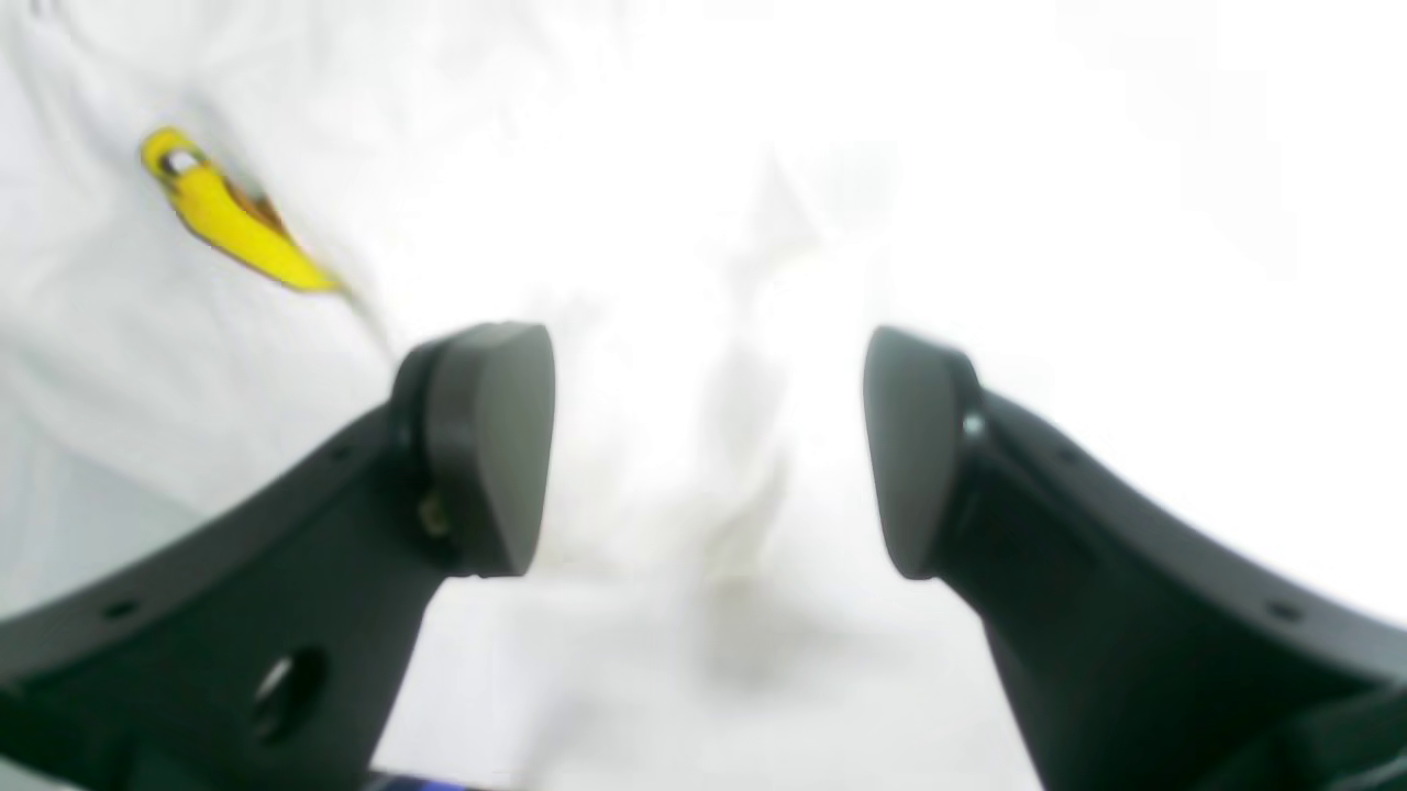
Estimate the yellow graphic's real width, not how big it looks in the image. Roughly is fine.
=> 2 cm
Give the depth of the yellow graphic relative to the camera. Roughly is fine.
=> 19 cm
